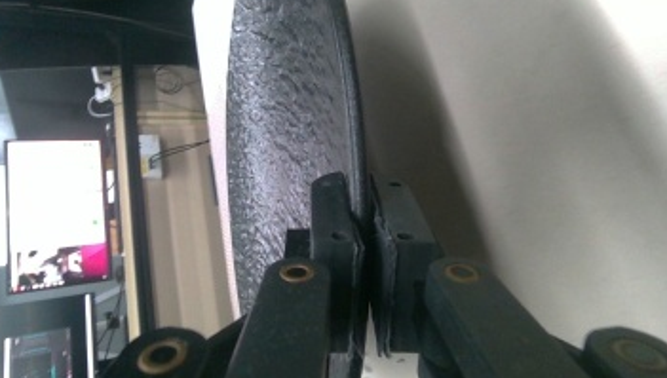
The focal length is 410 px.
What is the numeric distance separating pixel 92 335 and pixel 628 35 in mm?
1889

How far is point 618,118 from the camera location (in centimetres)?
10.0

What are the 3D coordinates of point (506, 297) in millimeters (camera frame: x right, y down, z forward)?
(26, 17, 64)

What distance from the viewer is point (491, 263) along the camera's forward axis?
0.450ft

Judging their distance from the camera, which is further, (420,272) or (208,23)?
(208,23)

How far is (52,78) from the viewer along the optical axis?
1.637 m

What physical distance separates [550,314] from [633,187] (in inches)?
1.68

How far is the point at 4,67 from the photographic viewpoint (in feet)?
4.156

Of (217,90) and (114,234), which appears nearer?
(217,90)

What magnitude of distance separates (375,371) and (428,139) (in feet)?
0.391

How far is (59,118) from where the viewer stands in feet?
5.747

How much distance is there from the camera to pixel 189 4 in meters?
1.401

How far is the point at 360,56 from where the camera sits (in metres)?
0.197

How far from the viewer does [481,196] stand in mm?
138

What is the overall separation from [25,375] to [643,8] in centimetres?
194.1

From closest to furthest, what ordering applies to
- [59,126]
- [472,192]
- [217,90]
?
[472,192] → [217,90] → [59,126]

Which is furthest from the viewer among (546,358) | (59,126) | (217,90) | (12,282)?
(59,126)

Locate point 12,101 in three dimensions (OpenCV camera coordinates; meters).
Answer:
(-1.345, -0.366, 1.644)

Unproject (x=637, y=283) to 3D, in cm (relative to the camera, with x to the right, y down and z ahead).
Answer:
(7.1, 2.2, 9.9)

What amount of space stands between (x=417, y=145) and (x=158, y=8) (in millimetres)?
1467

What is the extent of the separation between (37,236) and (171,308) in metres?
0.672

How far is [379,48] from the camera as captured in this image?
0.183 meters

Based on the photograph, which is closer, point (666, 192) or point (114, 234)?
point (666, 192)
